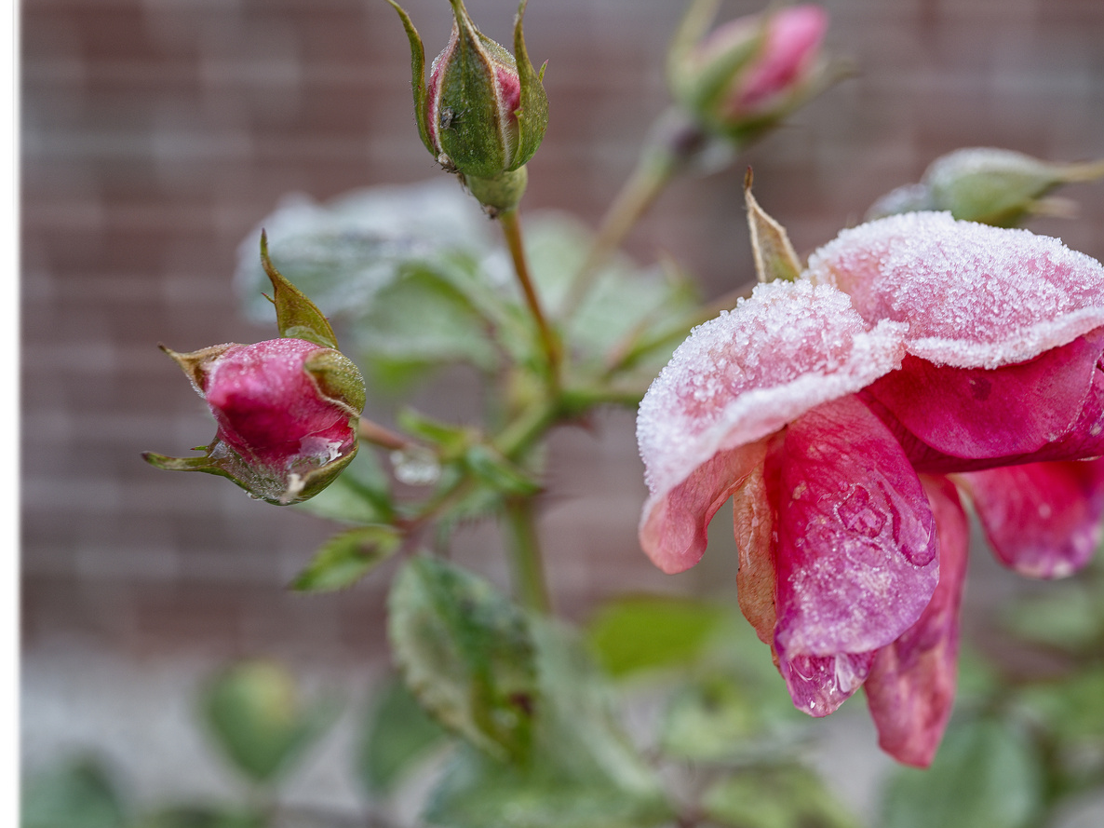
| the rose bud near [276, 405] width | 2.1 centimetres. |
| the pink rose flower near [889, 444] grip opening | 4.9 centimetres. |
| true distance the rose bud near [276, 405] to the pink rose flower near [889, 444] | 6.1 centimetres. |
